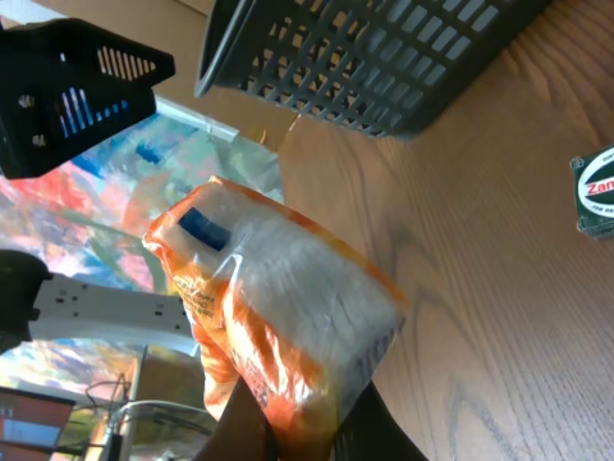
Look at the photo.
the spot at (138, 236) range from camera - 45.8 inches
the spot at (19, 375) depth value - 62.7 inches
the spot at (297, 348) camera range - 2.6 inches
